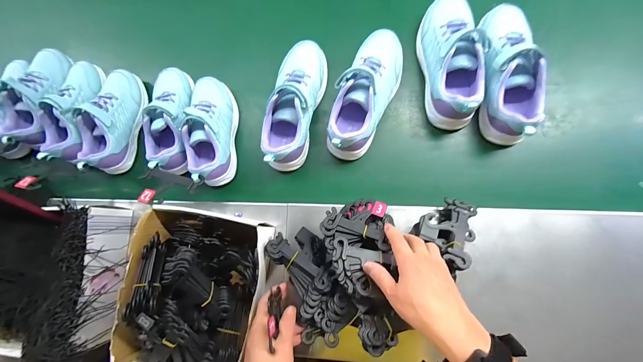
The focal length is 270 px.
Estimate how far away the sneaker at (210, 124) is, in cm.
49.6
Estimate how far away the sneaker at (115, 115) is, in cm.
51.3
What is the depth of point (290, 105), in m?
0.437
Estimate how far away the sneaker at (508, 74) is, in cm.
45.4
